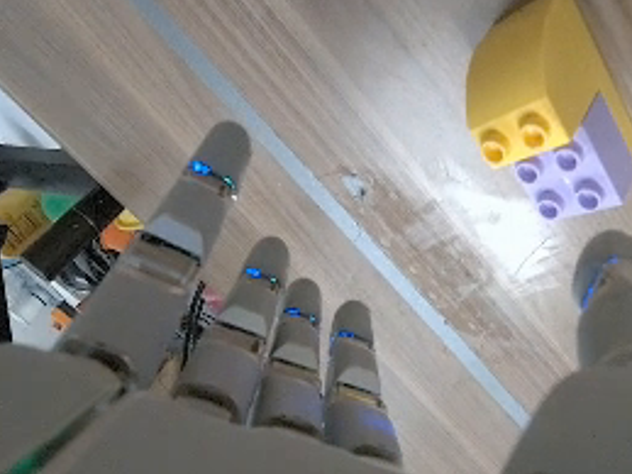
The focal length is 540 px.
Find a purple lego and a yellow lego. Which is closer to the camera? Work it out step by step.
Purple lego: pixel (579, 179), depth ~ 18.1 cm
Yellow lego: pixel (540, 76), depth ~ 15.9 cm
Compare the depths: 15.9 < 18.1
Answer: yellow lego
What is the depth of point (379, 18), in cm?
21.7
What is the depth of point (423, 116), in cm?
24.0
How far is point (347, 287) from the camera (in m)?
0.389
